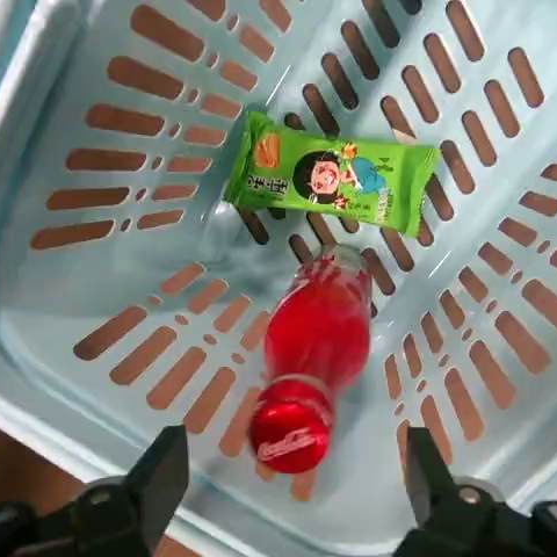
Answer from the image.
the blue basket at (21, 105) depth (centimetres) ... 14
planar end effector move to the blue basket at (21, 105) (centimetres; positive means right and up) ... [-9, +11]
